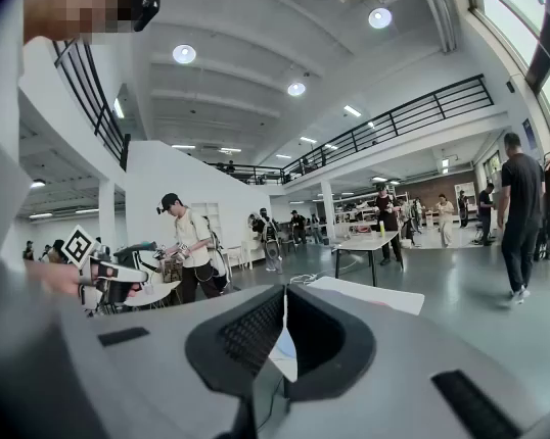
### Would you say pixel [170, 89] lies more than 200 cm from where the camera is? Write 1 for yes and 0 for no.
1

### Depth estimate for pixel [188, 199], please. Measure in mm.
3625 mm from the camera.

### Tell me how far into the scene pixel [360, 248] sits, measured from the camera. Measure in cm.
Around 175.0 cm.

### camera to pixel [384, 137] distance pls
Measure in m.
About 3.378 m.

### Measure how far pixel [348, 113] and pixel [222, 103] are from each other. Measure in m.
Roughly 5.299 m in a straight line.

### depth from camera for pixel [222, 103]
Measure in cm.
Estimated at 478.0 cm.

